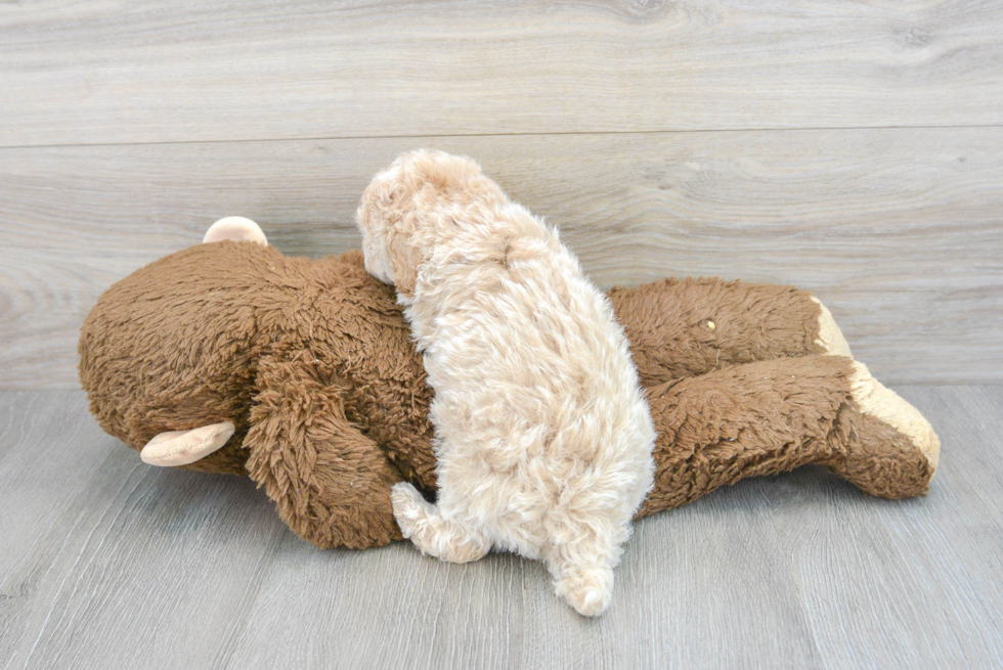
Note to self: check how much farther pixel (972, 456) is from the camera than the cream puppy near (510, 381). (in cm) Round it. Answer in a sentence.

The distance from the camera to pixel (972, 456) exceeds that to the cream puppy near (510, 381) by 13 cm.

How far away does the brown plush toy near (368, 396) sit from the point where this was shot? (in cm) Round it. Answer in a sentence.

The camera sees the brown plush toy near (368, 396) at a depth of 58 cm.

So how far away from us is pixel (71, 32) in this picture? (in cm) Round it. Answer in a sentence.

From the lens, pixel (71, 32) is about 66 cm away.

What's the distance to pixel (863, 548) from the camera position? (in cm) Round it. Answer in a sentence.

Relative to the camera, pixel (863, 548) sits at a depth of 59 cm.

